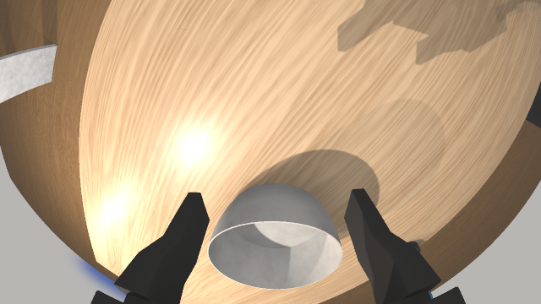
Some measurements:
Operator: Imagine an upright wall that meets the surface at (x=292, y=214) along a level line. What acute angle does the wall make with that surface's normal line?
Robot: 88 deg
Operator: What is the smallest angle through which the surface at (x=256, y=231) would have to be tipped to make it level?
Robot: 0 deg
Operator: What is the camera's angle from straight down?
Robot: 28 deg
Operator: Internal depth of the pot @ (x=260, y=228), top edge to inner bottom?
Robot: 72 millimeters
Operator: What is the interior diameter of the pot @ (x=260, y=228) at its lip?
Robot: 160 millimeters
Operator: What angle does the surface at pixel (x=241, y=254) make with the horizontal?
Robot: 78 deg
